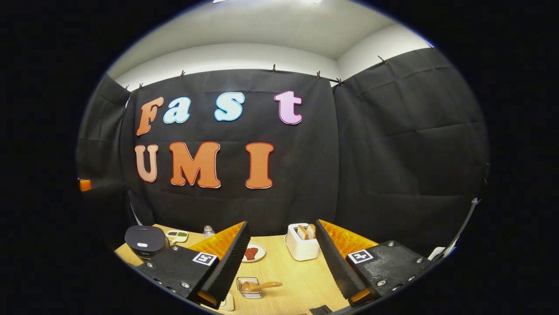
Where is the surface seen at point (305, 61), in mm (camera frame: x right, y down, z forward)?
(274, -1267, 1183)

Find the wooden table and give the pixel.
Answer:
(297,280)

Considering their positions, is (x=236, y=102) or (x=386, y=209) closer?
(x=386, y=209)

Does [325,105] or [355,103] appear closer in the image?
[355,103]

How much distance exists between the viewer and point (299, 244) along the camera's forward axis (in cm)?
49.1

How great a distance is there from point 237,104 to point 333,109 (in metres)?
0.704

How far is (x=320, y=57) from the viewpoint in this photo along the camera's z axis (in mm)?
1328

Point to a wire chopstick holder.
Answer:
(249, 287)

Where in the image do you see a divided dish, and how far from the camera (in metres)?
(176, 236), 0.568 metres

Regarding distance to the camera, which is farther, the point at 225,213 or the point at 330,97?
the point at 330,97

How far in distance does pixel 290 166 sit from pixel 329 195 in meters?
0.379

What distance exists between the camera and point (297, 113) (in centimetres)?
90.8

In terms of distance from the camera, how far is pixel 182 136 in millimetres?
728

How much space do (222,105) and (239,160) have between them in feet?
1.414

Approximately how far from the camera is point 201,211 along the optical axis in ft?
2.461

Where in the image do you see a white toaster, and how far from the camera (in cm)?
(301, 246), 48.9 cm

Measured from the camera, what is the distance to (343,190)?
0.890 m

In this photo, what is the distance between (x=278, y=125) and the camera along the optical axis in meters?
0.873

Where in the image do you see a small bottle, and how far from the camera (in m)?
[208,230], 0.532 m

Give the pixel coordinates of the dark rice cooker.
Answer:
[144,240]

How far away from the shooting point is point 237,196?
2.656 feet

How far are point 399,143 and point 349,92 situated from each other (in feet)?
1.992

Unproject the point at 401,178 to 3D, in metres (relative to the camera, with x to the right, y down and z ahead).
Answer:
(0.625, 0.110, 0.526)
